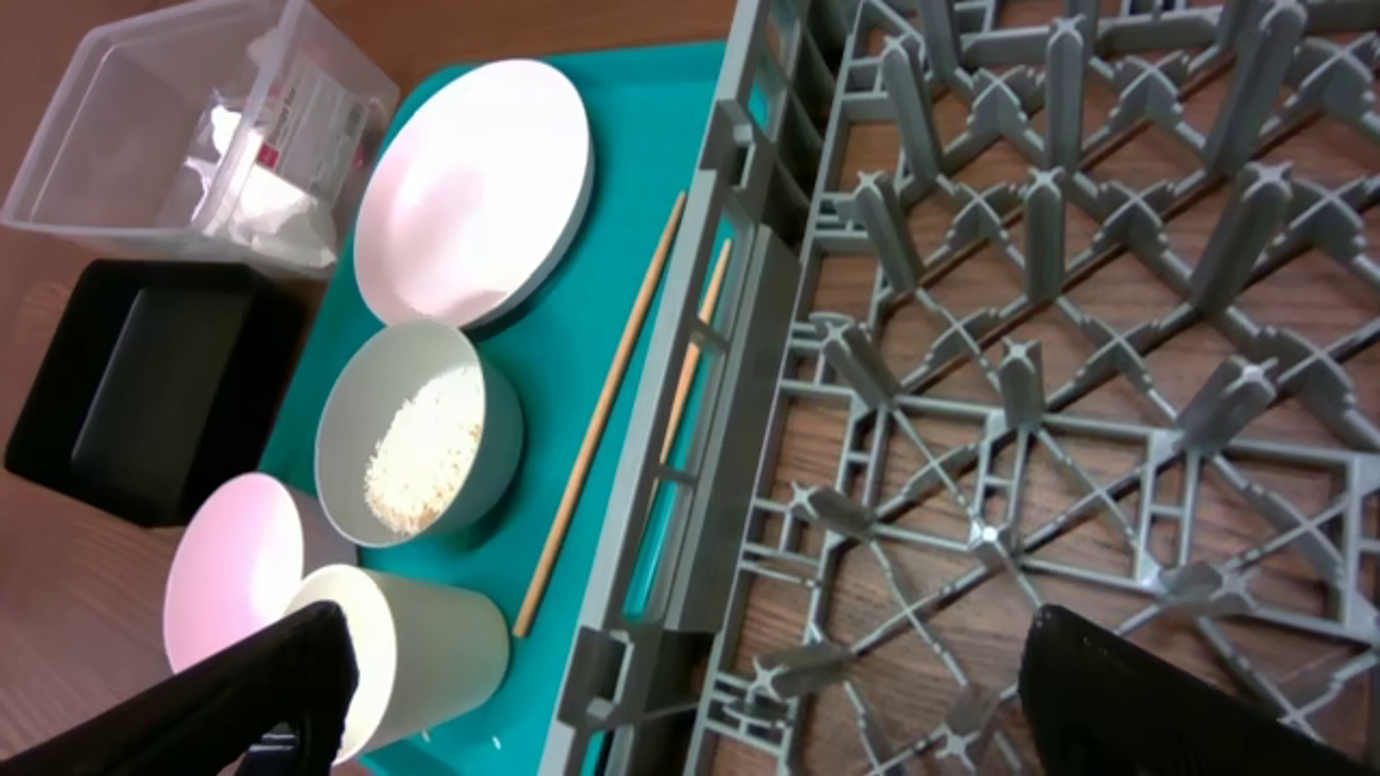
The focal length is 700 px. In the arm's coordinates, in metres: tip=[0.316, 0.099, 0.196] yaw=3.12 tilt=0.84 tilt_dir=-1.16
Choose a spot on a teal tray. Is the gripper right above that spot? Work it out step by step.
Teal tray: pixel (643, 87)
Where the gripper would land: (895, 622)
Offset right in the image: about -0.125 m
Offset up in the image: about 0.299 m
Image right, in the arm's axes = (cos(yaw), sin(yaw)) = (cos(3.12), sin(3.12)) = (-1.000, 0.022)
Image up, in the arm's axes = (-sin(yaw), cos(yaw)) = (-0.022, -1.000)
Move = offset right * image right + offset up * image up = -0.125 * (-1.000, 0.022) + 0.299 * (-0.022, -1.000) = (0.118, -0.302) m
New position = tip + move = (0.316, 0.099) + (0.118, -0.302) = (0.434, -0.203) m
Length of the move = sqrt(0.118^2 + (-0.302)^2) = 0.324 m
Lined up (within 0.02 m)? 0.324 >= 0.02, so no
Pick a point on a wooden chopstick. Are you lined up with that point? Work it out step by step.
Wooden chopstick: pixel (606, 399)
Where the gripper would land: (895, 622)
Offset right in the image: about -0.137 m
Offset up in the image: about 0.105 m
Image right, in the arm's axes = (cos(yaw), sin(yaw)) = (cos(3.12), sin(3.12)) = (-1.000, 0.022)
Image up, in the arm's axes = (-sin(yaw), cos(yaw)) = (-0.022, -1.000)
Move = offset right * image right + offset up * image up = -0.137 * (-1.000, 0.022) + 0.105 * (-0.022, -1.000) = (0.135, -0.108) m
New position = tip + move = (0.316, 0.099) + (0.135, -0.108) = (0.451, -0.009) m
Length of the move = sqrt(0.135^2 + (-0.108)^2) = 0.173 m
Lined up (within 0.02 m)? 0.173 >= 0.02, so no
